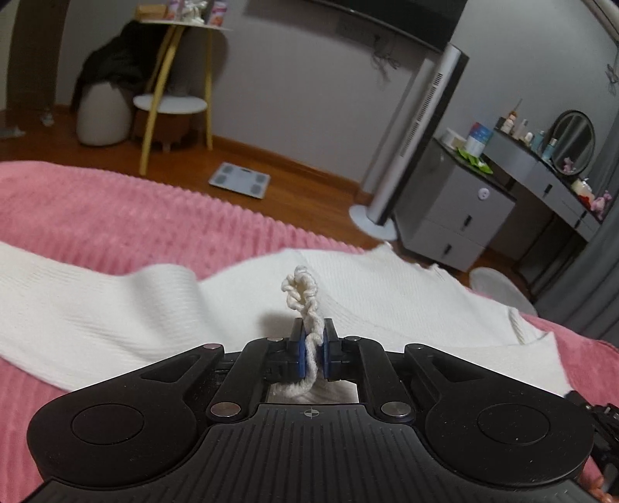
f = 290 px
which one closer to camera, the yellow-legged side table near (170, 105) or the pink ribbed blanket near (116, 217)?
the pink ribbed blanket
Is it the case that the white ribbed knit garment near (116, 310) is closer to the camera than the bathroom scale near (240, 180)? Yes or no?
yes
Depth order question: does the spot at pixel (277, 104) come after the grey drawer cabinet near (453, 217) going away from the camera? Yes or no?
yes
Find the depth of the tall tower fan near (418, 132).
113 centimetres
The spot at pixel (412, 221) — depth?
131 centimetres
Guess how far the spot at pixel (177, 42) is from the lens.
89 centimetres
